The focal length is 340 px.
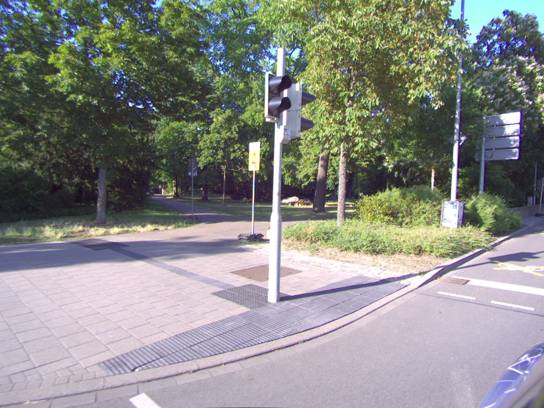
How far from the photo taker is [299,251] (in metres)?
8.54

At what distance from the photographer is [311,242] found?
370 inches

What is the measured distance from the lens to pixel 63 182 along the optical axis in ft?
57.0

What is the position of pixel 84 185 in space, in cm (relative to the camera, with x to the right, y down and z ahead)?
(-1039, -98, 1796)

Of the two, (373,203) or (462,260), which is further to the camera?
(373,203)

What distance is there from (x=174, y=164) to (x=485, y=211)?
33.9 metres

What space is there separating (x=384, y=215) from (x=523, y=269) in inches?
218

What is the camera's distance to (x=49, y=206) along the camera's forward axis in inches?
596

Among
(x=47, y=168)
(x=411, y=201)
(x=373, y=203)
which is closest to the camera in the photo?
(x=373, y=203)

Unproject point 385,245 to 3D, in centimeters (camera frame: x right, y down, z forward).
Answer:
(268, 96, 826)

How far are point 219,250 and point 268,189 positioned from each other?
46.9m

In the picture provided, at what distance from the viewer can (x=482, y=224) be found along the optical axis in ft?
41.6

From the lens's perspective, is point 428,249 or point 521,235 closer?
point 428,249

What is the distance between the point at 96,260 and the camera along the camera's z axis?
6828 mm

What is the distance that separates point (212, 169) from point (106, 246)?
32232 mm

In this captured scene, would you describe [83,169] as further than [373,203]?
Yes

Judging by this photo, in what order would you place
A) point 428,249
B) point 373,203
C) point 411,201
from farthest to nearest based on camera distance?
1. point 411,201
2. point 373,203
3. point 428,249

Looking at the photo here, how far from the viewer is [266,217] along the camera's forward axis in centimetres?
1787

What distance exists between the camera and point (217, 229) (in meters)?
12.3

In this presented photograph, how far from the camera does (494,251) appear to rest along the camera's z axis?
31.8ft

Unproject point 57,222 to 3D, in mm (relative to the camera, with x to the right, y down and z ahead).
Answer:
(-8500, 693, 12794)

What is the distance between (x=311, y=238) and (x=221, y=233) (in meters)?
3.25

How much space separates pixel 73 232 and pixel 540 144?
112 ft
